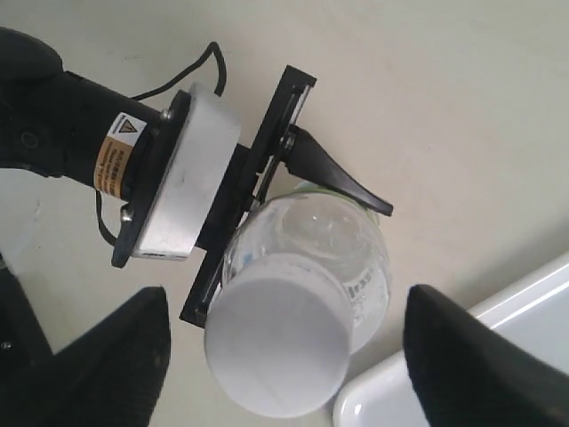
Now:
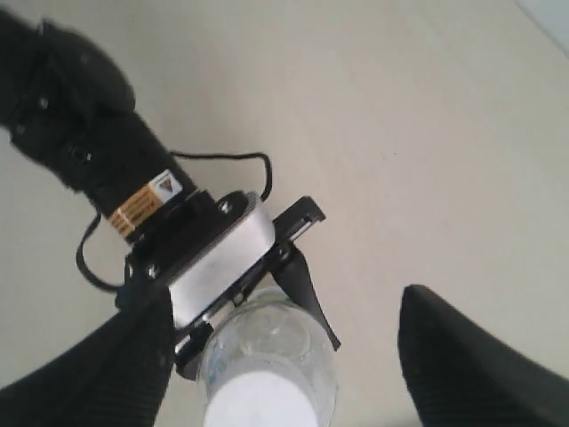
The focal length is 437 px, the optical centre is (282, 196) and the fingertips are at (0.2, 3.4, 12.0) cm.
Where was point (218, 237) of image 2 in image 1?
[174, 152]
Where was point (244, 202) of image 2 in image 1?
[188, 99]
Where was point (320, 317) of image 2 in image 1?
[355, 188]
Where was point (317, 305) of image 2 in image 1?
[347, 177]
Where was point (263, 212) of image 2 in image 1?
[211, 100]
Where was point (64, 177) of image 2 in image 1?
[36, 169]
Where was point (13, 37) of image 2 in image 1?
out of view
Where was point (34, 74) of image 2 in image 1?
out of view
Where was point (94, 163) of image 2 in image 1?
[48, 140]
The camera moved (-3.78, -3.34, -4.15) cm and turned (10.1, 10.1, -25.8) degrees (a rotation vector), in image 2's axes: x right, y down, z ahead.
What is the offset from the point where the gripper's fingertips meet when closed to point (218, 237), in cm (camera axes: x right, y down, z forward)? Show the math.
Same point in image 1: (174, 152)
Lens distortion: small
Without the rotation = (174, 152) rotated by (-10.1, -10.1, 25.8) degrees = (107, 164)
Parallax in x = 107 - 218 = -111 px
Pixels from centre = 107 - 282 = -175 px
Depth = (focal length × move right - pixels from centre × move ahead) / parallax = (437 × (-3.78) - (-175) × (-4.15)) / (-111) = (-1651.86 - 726.25) / (-111) = -2378.11 / (-111) = 21.4 cm
Right of the camera = (x - centre x) × depth / focal length = (218 - 282) × 21.4 / 437 = -3.1 cm
Down from the camera = (y - centre y) × depth / focal length = (237 - 196) × 21.4 / 437 = 2.0 cm
From the fingertips = (right, down, depth) - fingertips = (-3.1, 2.0, 21.4) - (0.2, 3.4, 12.0) = (-3.3, -1.4, 9.4) cm
Between the fingers? no
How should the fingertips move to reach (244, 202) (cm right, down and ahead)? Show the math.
Same point in image 1: (188, 99)
Lens distortion: small
Without the rotation = (188, 99) rotated by (-10.1, -10.1, 25.8) degrees = (147, 124)
Parallax in x = 147 - 244 = -97 px
Pixels from centre = 147 - 282 = -135 px
Depth = (focal length × move right - pixels from centre × move ahead) / parallax = (437 × (-3.78) - (-135) × (-4.15)) / (-97) = (-1651.86 - 560.25) / (-97) = -2212.11 / (-97) = 22.8 cm
Right of the camera = (x - centre x) × depth / focal length = (244 - 282) × 22.8 / 437 = -2.0 cm
Down from the camera = (y - centre y) × depth / focal length = (202 - 196) × 22.8 / 437 = 0.3 cm
From the fingertips = (right, down, depth) - fingertips = (-2.0, 0.3, 22.8) - (0.2, 3.4, 12.0) = (-2.2, -3.1, 10.8) cm
Between the fingers? no
